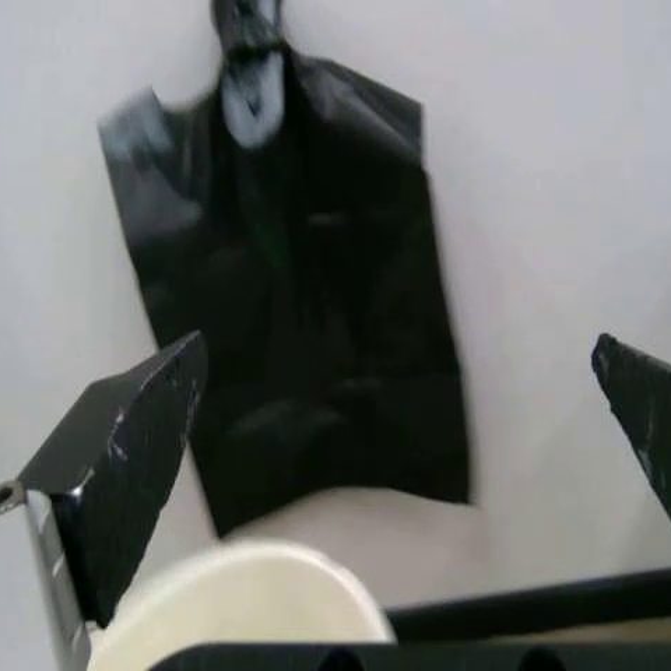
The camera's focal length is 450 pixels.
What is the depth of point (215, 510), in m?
0.505
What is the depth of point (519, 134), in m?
0.430
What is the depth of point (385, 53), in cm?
42.1
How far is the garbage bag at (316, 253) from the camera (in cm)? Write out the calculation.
Actual size ≈ 26.7 cm
Edge pixels: (139, 281), (434, 236)
Size in the image = √((434 - 139)² + (281 - 236)²) = 298 px
Distance from the camera = focal length × actual size / size in the image = 450 × 26.7 / 298 = 40.3 cm
